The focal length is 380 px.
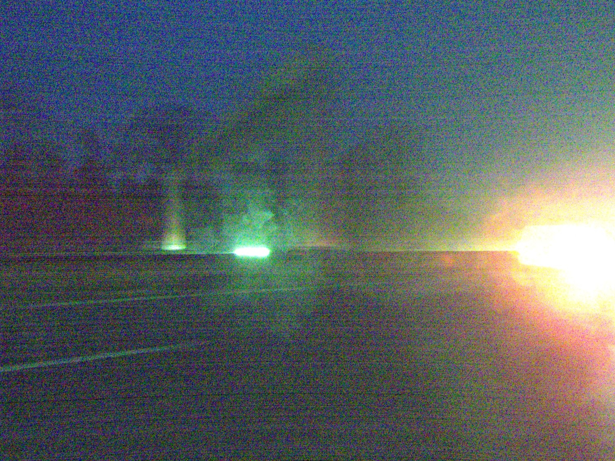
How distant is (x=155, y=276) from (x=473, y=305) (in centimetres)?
738

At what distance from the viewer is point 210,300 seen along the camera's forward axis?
775 centimetres

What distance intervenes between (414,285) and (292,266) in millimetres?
3556

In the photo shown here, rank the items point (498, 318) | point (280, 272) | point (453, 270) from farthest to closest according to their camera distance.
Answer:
point (453, 270) → point (280, 272) → point (498, 318)

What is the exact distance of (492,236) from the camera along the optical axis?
43.8ft

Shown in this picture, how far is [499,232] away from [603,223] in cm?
623

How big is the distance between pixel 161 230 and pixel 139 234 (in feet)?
14.7

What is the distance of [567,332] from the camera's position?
5.77 m

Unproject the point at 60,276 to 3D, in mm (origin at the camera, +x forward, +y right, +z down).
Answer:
(8441, -5441, 974)

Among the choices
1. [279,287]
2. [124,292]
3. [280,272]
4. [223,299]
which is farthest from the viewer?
[280,272]

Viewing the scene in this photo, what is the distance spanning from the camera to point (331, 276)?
460 inches

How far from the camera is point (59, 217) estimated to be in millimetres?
39375

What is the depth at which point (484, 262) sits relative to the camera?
51.3 feet

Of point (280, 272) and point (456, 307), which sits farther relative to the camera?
point (280, 272)

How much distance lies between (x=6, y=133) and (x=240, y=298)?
4698 centimetres

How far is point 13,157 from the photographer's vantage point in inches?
1660

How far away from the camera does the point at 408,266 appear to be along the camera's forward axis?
13.4 m

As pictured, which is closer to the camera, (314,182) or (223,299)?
(223,299)

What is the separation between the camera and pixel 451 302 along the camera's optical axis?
8.09 meters

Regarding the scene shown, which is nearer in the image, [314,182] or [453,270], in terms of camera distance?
[314,182]

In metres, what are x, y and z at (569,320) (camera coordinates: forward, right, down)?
(6.53, 4.59, 1.53)

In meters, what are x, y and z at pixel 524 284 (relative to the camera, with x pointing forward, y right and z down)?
(11.25, 6.54, 1.55)

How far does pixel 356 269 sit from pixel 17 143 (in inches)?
1833
